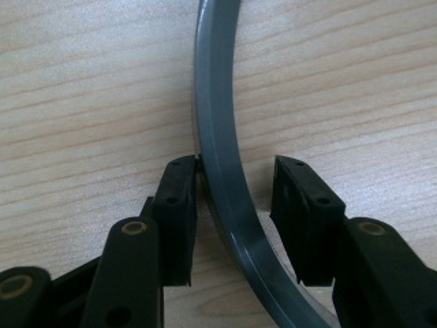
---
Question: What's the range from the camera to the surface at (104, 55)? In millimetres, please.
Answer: Close to 121 mm.

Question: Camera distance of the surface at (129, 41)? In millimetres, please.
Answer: It's 122 mm away.

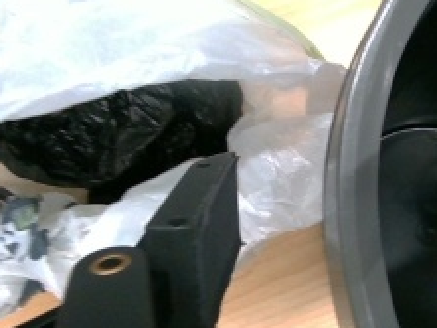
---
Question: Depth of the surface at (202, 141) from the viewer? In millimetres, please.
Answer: The depth is 307 mm.

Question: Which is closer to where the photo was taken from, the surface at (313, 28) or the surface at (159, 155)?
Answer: The closer one is the surface at (159, 155).

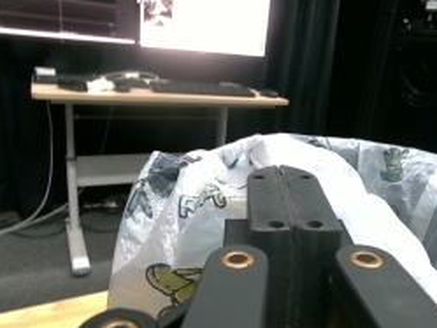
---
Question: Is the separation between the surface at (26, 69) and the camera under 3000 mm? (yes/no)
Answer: yes

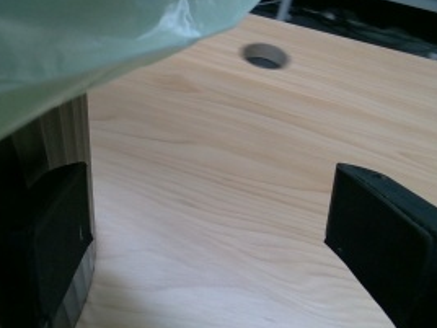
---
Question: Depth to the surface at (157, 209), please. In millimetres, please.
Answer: I'd say 223 mm.

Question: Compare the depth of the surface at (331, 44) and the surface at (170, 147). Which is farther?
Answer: Farther: the surface at (331, 44)

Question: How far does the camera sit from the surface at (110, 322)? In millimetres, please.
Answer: I'd say 175 mm.

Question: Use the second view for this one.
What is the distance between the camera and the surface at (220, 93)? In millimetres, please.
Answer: 297 mm.

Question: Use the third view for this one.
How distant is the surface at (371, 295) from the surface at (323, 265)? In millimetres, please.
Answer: Looks like 18 mm.

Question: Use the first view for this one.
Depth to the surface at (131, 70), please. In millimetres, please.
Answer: The surface at (131, 70) sits about 123 mm away.

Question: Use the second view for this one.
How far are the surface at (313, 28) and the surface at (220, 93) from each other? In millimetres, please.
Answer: My estimate is 137 mm.

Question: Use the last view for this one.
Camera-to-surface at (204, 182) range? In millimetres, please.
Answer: It's 245 mm away.

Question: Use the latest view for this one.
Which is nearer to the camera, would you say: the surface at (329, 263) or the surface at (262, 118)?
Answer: It's the surface at (329, 263).

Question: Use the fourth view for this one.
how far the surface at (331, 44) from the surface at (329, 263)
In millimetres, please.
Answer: Looks like 266 mm.

